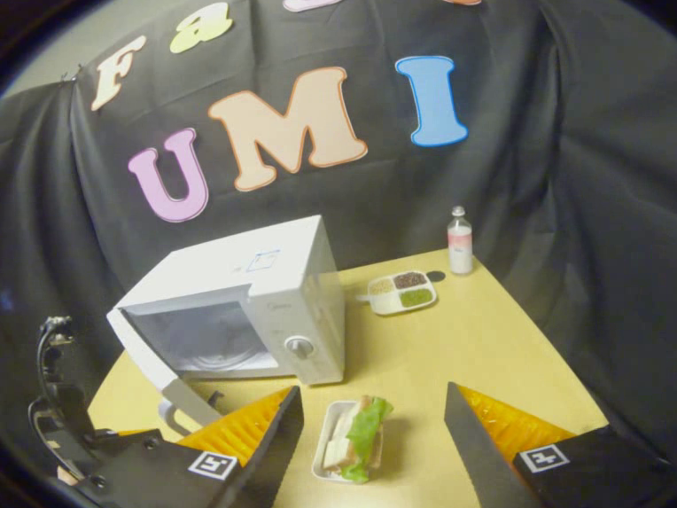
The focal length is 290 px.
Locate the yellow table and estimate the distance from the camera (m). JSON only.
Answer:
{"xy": [475, 346], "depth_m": 0.449}

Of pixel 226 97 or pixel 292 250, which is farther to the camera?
pixel 226 97

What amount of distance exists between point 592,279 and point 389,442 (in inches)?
31.53

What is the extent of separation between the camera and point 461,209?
2.126 feet

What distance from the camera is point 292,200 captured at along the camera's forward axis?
77.2 centimetres

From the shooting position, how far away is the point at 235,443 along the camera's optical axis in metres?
0.08

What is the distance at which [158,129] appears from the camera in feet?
2.15

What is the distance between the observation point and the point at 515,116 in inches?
24.15

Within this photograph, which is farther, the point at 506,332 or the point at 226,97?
the point at 226,97

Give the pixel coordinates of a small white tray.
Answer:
(322, 448)

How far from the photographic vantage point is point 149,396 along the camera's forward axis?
0.50m

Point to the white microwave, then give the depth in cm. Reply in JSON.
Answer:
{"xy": [280, 279], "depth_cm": 38.4}

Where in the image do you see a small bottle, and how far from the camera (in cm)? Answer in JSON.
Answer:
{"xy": [459, 241], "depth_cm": 64.5}

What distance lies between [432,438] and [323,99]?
831mm

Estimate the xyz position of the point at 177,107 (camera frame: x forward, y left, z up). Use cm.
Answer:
(62.8, 48.5, 49.3)

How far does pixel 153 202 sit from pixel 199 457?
3.082 ft

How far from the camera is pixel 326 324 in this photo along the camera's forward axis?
0.44 m

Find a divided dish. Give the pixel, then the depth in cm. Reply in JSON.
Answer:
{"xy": [402, 291], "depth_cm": 65.5}

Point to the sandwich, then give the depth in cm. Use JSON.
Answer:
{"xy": [358, 436], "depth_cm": 23.5}

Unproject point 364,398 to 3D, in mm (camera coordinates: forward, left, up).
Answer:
(304, -28, -198)

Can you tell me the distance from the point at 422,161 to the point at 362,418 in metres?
0.70

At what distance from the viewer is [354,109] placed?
2.119ft

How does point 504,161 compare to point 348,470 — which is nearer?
point 348,470
